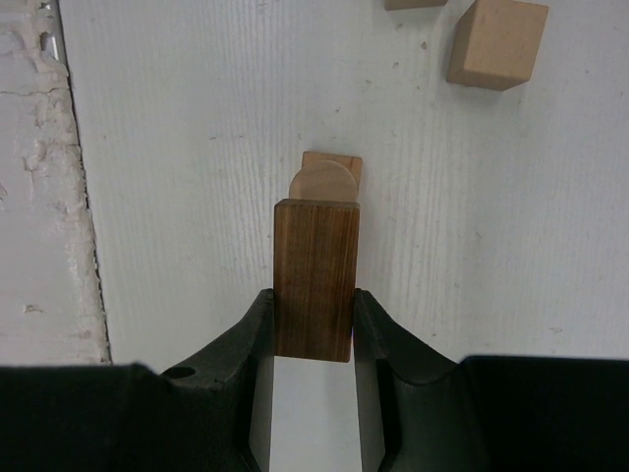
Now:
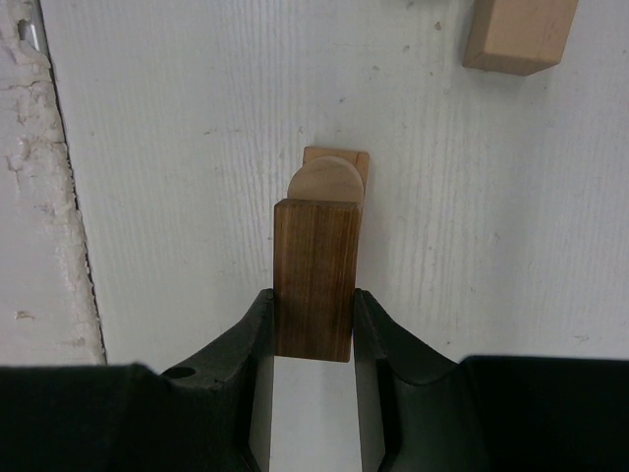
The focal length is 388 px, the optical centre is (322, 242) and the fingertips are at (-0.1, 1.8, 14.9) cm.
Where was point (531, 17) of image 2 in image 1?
[504, 40]
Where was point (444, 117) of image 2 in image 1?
[430, 127]
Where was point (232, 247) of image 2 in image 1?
[233, 244]
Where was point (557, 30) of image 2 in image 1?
[526, 52]
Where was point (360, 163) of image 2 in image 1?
[354, 167]
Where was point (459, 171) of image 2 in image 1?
[443, 175]
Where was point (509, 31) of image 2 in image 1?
[486, 52]
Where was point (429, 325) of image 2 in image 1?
[417, 319]
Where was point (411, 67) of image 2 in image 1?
[400, 81]
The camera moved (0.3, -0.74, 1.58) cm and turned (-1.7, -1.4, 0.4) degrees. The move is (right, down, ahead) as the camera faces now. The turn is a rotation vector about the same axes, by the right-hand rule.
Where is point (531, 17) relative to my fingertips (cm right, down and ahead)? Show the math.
Same point in image 1: (504, 40)
Lens distortion: small
Corrected for the turn = (504, 40) rotated by (1.7, 1.4, -0.4) degrees = (517, 21)
Parallax in x = 517 − 531 = -14 px
Pixels from centre = 517 − 322 = 195 px
Depth = (focal length × move right − pixels from centre × move ahead) / parallax = (388 × 0.3 − 195 × 1.58) / (-14) = (116.4 − 308.1) / (-14) = -191.7 / (-14) = 13.7 cm
Right of the camera ≈ 7.5 cm
Down from the camera ≈ -8.1 cm
From the fingertips = (right, down, depth) − fingertips = (7.5, -8.1, 13.7) − (-0.1, 1.8, 14.9) = (7.6, -9.9, -1.2) cm
If I closed now, would that point be between the fingertips? no
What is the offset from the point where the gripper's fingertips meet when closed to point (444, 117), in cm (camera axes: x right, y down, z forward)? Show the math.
Same point in image 1: (430, 127)
Lens distortion: small
Corrected for the turn = (430, 127) rotated by (1.7, 1.4, -0.4) degrees = (440, 113)
Parallax in x = 440 − 444 = -4 px, too small to triangulate
Depth ≈ 17.7 cm
Right of the camera = (x − centre x) × depth / focal length = (444 − 322) × 17.7 / 388 = 5.6 cm
Down from the camera = (y − centre y) × depth / focal length = (117 − 242) × 17.7 / 388 = -5.7 cm
From the fingertips = (right, down, depth) − fingertips = (5.6, -5.7, 17.7) − (-0.1, 1.8, 14.9) = (5.7, -7.5, 2.8) cm
If I closed now, would that point be between the fingertips? no
